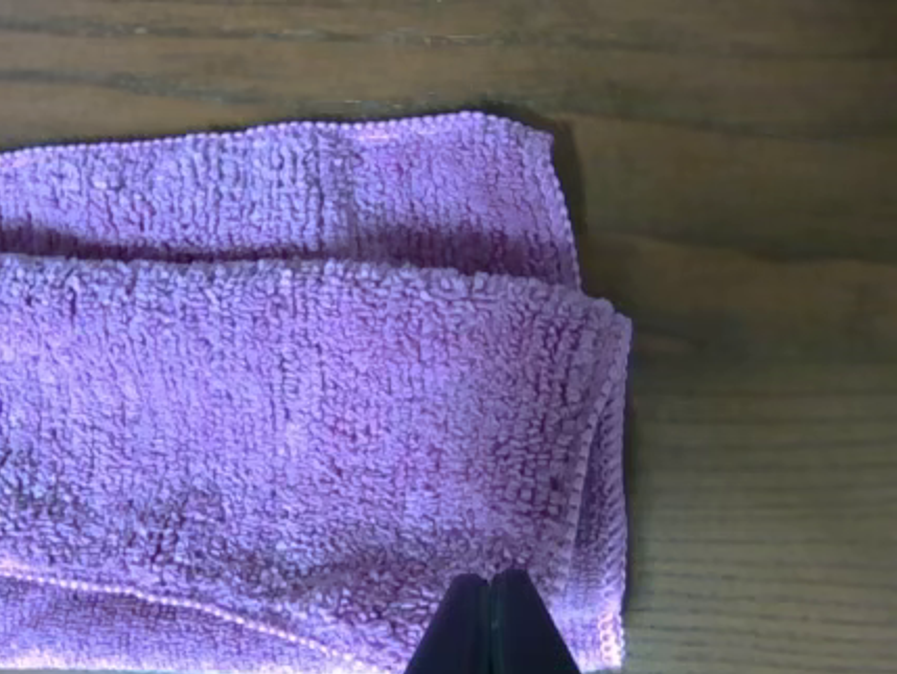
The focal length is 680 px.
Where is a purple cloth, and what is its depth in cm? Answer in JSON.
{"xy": [224, 363], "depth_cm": 14.3}
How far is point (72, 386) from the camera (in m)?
0.149
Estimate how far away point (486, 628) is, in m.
0.076
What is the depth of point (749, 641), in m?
0.150
